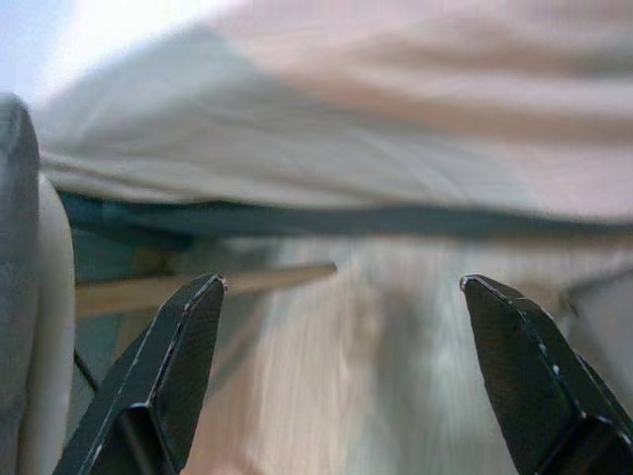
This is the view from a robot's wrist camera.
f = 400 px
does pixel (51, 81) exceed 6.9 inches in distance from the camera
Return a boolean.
True

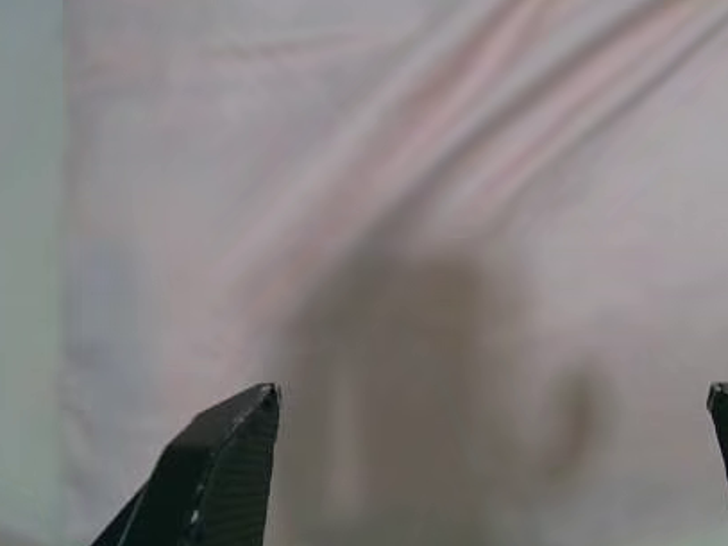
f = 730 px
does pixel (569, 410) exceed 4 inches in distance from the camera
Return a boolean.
True

